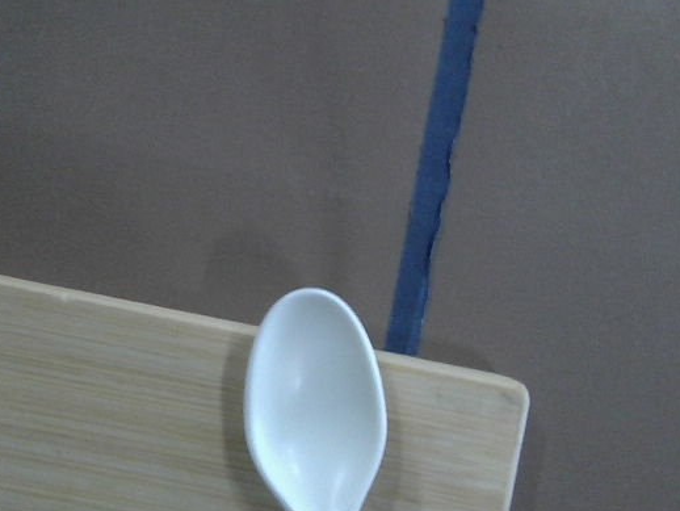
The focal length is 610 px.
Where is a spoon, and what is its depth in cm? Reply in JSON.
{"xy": [315, 413], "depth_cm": 14.3}
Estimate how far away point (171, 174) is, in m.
0.169
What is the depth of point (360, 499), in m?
0.141
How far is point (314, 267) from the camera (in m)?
0.169
